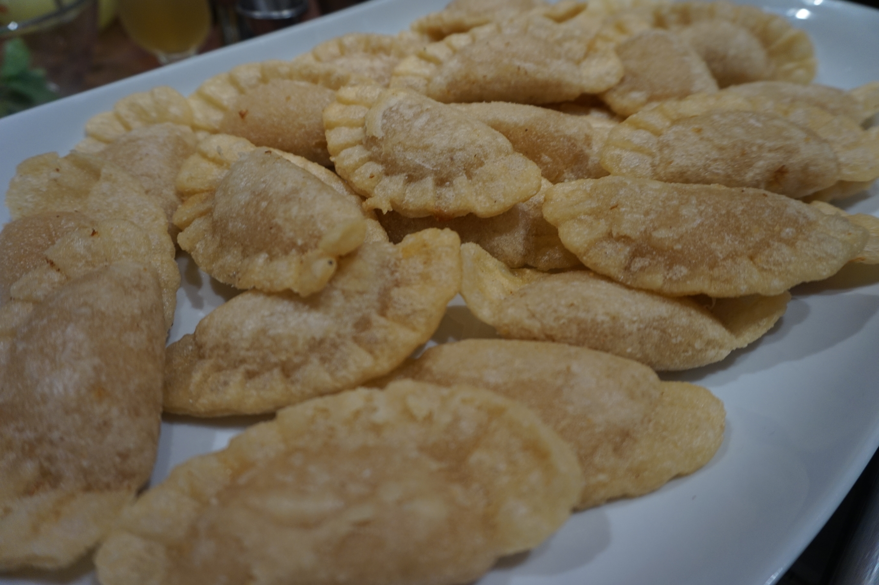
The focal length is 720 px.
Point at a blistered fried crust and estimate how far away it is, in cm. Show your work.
Position in the image: (591, 408)
Opposite edges: (427, 350), (712, 455)
Size in the image = sqrt((712 - 427)^2 + (455 - 350)^2) = 304 px
True size ≈ 8.3 cm
Depth = focal length * true size / size in the image = 720 * 8.3 / 304 = 19.7 cm
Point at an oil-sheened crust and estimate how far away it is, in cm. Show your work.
Position in the image: (353, 496)
Opposite edges: (107, 538), (575, 457)
Size in the image = sqrt((575 - 107)^2 + (538 - 457)^2) = 475 px
True size ≈ 11.3 cm
Depth = focal length * true size / size in the image = 720 * 11.3 / 475 = 17.1 cm
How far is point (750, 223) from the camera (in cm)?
22.4
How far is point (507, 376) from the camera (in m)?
0.20
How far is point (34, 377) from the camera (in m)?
0.19
